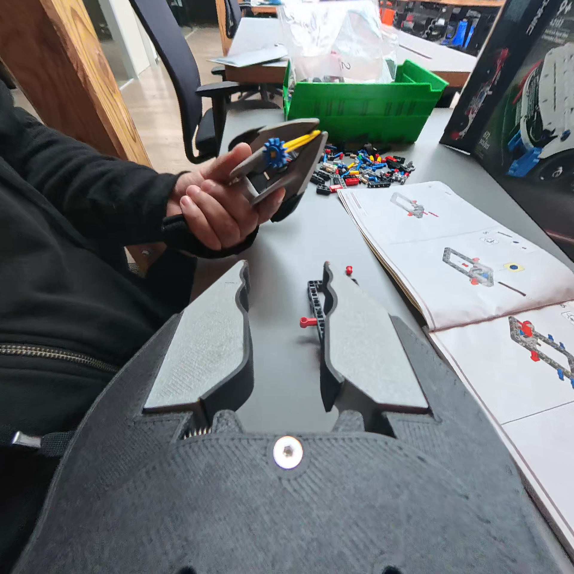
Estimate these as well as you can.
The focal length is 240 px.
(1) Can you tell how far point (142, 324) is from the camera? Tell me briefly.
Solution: The distance from the camera to point (142, 324) is 24.9 cm.
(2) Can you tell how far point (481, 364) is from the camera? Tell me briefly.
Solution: The distance from the camera to point (481, 364) is 22.0 cm.
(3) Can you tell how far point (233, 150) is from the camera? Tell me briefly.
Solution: The distance from the camera to point (233, 150) is 20.9 cm.
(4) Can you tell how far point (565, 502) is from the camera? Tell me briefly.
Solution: The distance from the camera to point (565, 502) is 16.2 cm.
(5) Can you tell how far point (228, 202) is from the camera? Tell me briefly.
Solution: The distance from the camera to point (228, 202) is 22.8 cm.
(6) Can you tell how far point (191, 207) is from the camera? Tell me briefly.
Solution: The distance from the camera to point (191, 207) is 22.3 cm.
